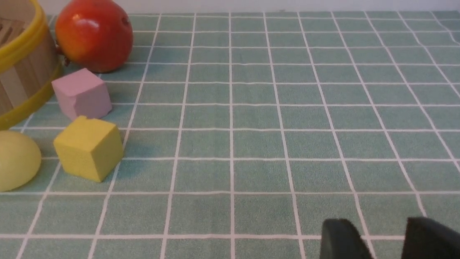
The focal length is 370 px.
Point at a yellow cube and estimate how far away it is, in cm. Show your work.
Pixel: (87, 144)
Edge pixels: (55, 138), (122, 157)
Size in the image = sqrt((122 - 55)^2 + (157 - 138)^2) = 70 px
Physical size: about 5.5 cm
Depth = focal length * physical size / size in the image = 370 * 5.5 / 70 = 29.1 cm
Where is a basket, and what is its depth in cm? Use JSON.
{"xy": [8, 61], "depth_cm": 33.1}
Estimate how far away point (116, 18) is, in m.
0.387
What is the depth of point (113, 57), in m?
0.404
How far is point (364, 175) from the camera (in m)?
0.313
